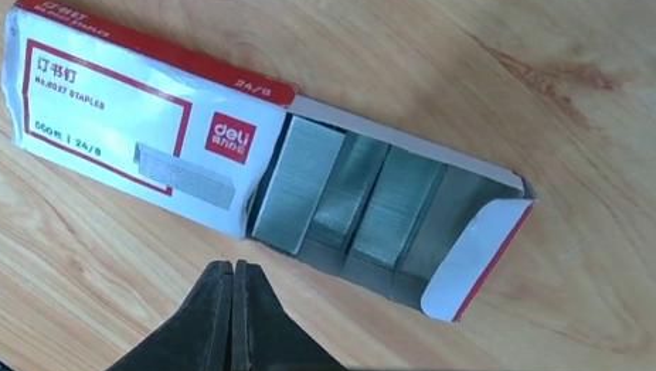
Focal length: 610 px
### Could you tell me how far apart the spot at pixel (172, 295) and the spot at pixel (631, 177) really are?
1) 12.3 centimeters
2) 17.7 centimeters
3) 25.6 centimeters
1)

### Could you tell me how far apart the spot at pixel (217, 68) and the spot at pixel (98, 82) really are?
2.8 centimeters

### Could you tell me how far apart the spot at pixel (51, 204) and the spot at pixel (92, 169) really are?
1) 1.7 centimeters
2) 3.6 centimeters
2)

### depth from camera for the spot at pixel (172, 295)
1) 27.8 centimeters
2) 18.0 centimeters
2)

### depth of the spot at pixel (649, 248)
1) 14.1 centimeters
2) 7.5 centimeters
1)

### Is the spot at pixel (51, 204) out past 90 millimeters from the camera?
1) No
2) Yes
2)

